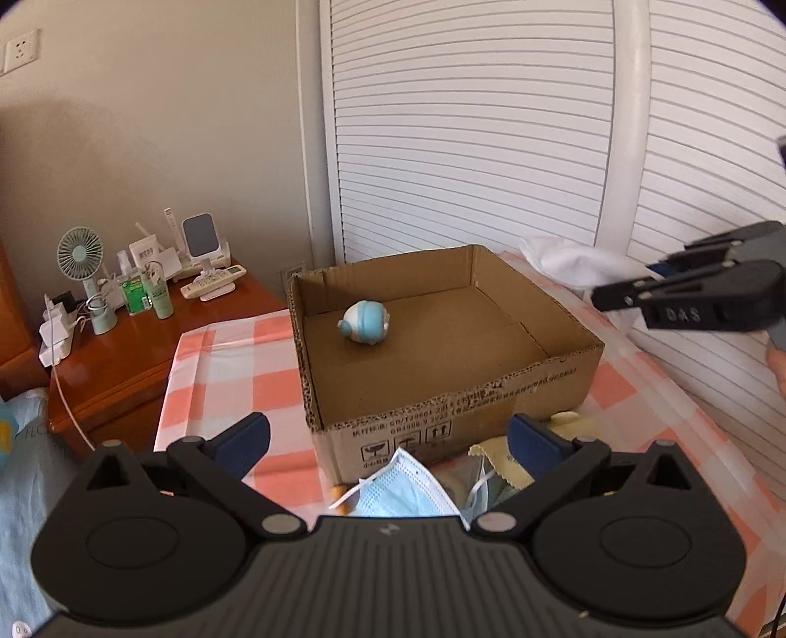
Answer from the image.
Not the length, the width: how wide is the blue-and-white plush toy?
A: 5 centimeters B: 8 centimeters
A
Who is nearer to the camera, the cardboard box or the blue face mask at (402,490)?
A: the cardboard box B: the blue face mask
B
